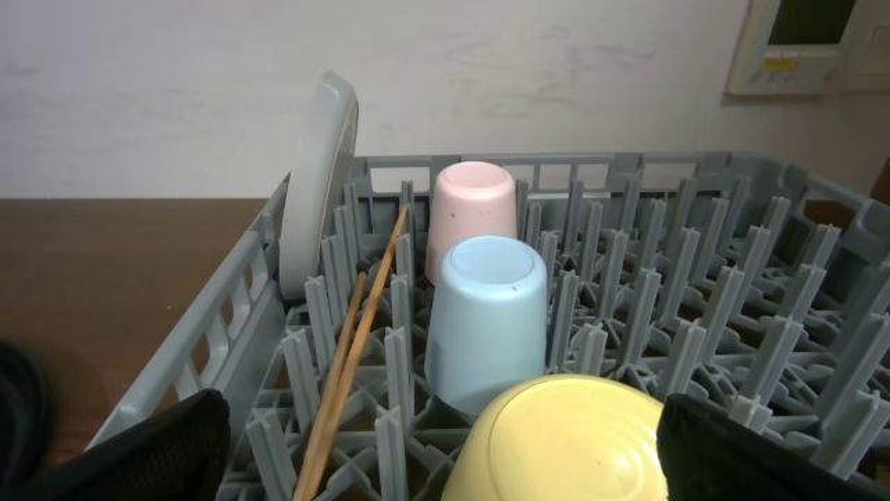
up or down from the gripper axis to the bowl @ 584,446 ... down
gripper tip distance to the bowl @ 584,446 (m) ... 0.100
